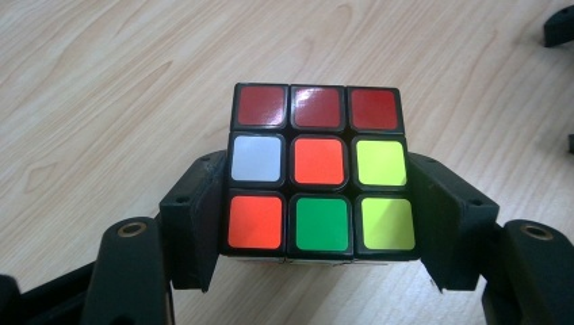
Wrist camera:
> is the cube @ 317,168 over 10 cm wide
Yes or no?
No.
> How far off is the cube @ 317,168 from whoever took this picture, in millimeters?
93 mm.
